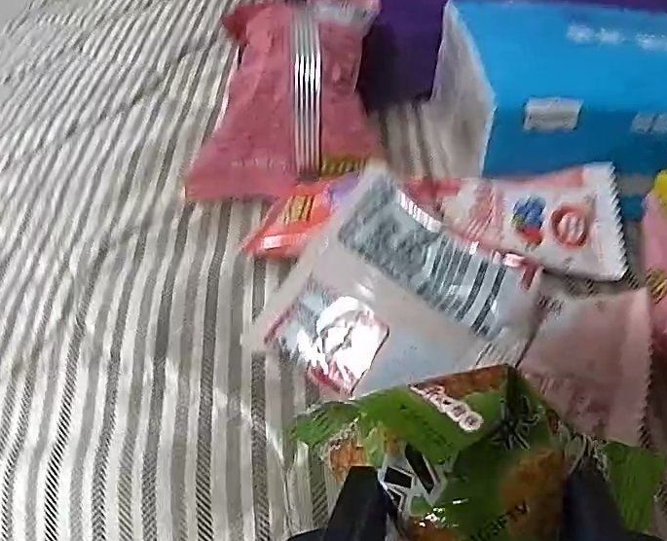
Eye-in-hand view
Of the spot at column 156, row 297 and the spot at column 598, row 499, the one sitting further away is the spot at column 156, row 297.
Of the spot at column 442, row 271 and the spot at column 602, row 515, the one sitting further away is the spot at column 442, row 271.
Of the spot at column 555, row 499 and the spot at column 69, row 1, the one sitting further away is the spot at column 69, row 1.
